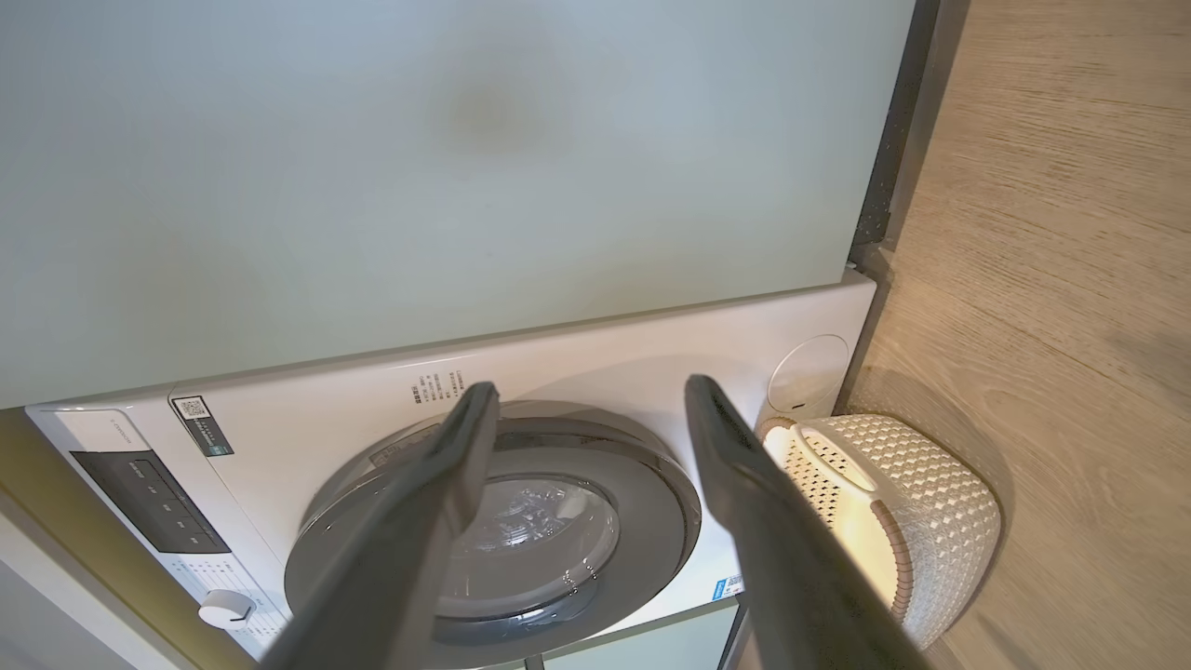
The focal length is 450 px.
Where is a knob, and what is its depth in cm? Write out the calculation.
Pixel: (225, 609)
Edges: (202, 601), (249, 617)
Span in pixels = √((249 − 202)² + (617 − 601)²) = 50 px
Physical span ≈ 5.0 cm
Distance from the camera = focal length × physical span ÷ span in pixels = 450 × 5.0 ÷ 50 = 45.0 cm
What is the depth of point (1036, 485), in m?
0.392
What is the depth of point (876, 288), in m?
0.528
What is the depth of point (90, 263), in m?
0.286
